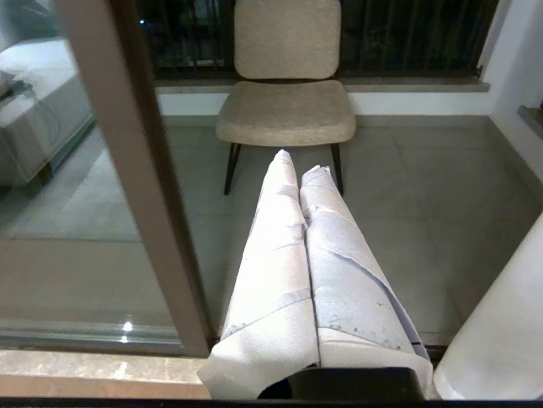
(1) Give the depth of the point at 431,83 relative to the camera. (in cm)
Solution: 209.1 cm
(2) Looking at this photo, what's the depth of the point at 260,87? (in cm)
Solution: 190.4 cm
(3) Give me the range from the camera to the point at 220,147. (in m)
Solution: 2.124 m
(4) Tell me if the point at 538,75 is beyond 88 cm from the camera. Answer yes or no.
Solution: Yes
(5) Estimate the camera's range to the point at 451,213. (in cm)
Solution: 168.8 cm
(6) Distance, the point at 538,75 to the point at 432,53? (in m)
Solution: 0.546 m
